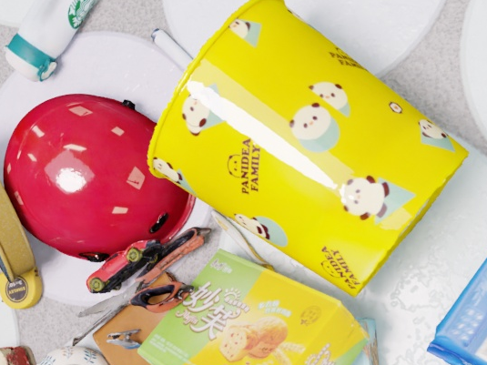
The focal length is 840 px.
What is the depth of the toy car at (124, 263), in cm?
100.6
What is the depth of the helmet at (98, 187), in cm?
101.2
